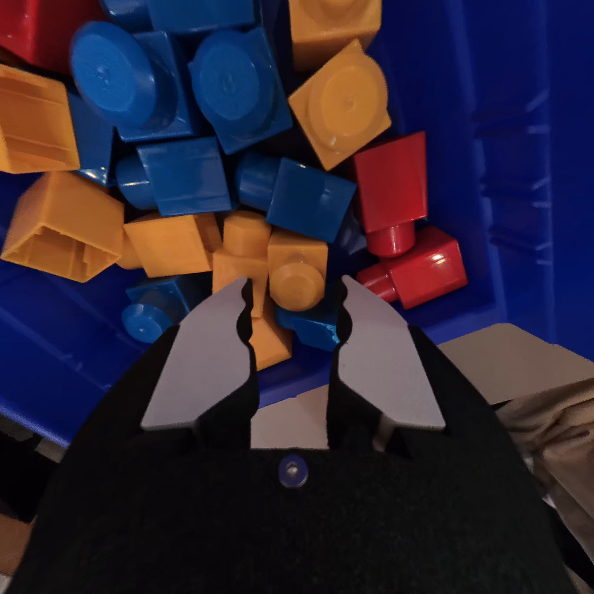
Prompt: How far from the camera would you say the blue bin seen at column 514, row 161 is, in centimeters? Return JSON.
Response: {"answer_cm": 8.4}

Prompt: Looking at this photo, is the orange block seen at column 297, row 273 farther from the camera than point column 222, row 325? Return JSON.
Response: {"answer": true}

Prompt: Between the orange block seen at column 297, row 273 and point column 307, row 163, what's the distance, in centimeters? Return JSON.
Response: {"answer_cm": 7.1}

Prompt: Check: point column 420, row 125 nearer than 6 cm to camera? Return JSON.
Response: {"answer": false}

